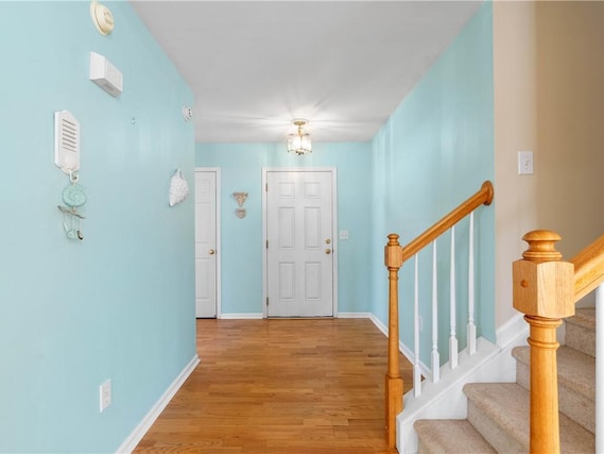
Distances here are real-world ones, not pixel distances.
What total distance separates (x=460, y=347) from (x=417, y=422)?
625mm

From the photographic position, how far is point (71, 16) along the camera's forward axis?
1.38 m

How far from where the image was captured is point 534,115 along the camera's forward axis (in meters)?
1.85

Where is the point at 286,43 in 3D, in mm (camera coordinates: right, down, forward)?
(-101, -1153, 2280)

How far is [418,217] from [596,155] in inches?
47.0

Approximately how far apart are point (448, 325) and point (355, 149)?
2.87m

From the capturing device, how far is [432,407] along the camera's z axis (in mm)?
1801

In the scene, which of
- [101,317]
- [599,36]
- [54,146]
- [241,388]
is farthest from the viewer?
[241,388]

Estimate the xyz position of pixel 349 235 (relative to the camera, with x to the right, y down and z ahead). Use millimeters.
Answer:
(615, 110, 4712)

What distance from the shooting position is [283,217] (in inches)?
184

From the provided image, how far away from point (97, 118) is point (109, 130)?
0.32 feet

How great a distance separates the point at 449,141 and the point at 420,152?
1.65ft

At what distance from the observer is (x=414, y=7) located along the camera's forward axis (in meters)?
1.95

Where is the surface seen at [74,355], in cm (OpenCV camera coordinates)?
(-89, 50, 140)

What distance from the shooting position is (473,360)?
184 centimetres

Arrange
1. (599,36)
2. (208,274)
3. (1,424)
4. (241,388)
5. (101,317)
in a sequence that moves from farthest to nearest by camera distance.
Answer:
(208,274) > (241,388) > (599,36) > (101,317) > (1,424)

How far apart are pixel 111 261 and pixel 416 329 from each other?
4.99 ft

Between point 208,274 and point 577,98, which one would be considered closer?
point 577,98

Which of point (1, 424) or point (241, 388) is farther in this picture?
point (241, 388)

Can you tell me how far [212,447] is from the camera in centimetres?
188

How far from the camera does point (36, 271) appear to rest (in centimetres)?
119

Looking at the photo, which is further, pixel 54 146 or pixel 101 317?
pixel 101 317

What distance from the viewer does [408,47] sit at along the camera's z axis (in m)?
2.35
